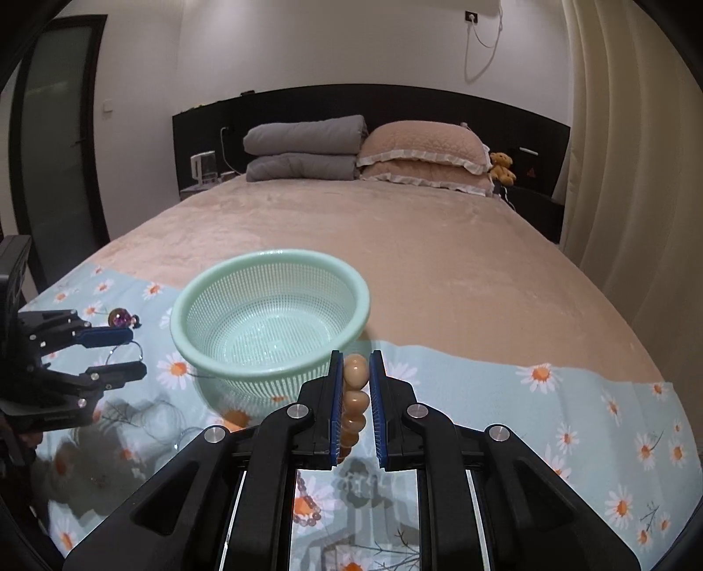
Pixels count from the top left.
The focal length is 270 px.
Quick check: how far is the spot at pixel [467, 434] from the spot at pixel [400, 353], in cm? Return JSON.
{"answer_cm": 23.4}

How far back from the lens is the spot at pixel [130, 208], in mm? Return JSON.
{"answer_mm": 1450}

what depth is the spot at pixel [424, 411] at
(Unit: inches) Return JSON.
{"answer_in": 2.8}

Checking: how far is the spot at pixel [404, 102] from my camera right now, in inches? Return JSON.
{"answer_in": 52.0}

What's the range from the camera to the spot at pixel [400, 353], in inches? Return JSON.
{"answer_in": 11.6}

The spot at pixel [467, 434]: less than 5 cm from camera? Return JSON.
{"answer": false}

